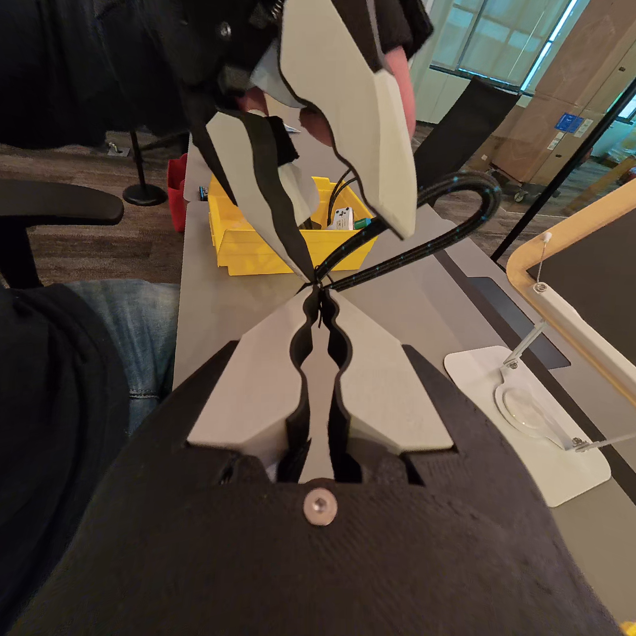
Estimate the distance from the camera to the spot at (399, 437). I need it in centimetres. No need to be exact.
Answer: 7 centimeters
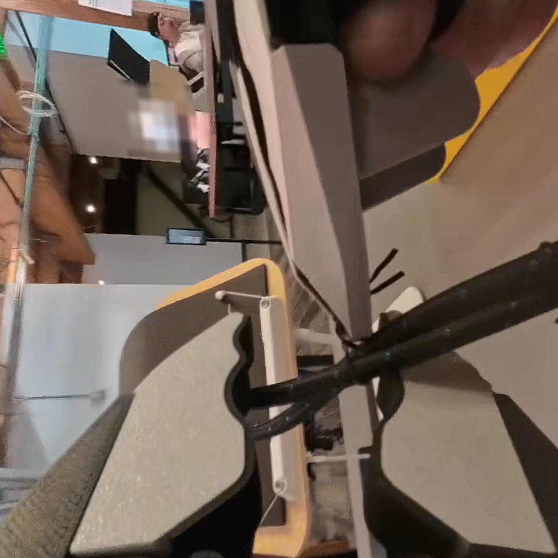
Estimate the distance from the camera to the spot at (502, 308). I need it in centimetres. No need to be exact.
Answer: 8 centimeters
